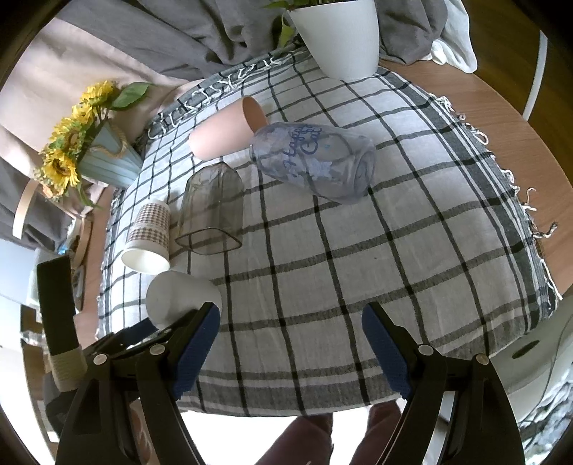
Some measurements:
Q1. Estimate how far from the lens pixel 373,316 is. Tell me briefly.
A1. The estimated depth of pixel 373,316 from the camera is 3.7 inches.

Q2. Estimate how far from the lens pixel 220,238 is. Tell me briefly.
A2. The estimated depth of pixel 220,238 from the camera is 10.2 inches.

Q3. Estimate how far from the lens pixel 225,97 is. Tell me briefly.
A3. The estimated depth of pixel 225,97 from the camera is 15.5 inches.

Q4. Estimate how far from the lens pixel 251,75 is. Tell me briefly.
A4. The estimated depth of pixel 251,75 from the camera is 15.0 inches.

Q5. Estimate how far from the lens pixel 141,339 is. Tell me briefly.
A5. The estimated depth of pixel 141,339 from the camera is 7.2 inches.

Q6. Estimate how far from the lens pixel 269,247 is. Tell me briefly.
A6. The estimated depth of pixel 269,247 from the camera is 9.0 inches.

